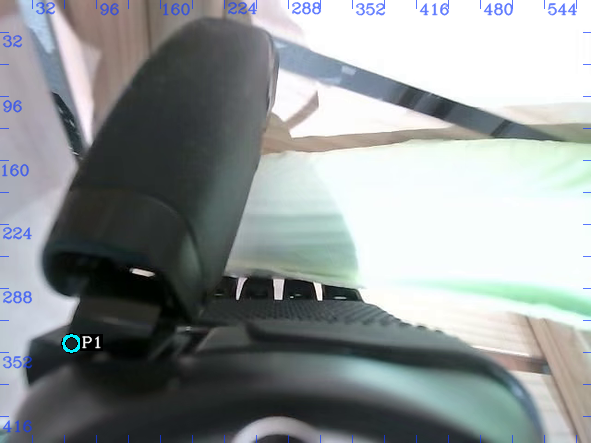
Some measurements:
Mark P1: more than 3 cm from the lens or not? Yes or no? Yes
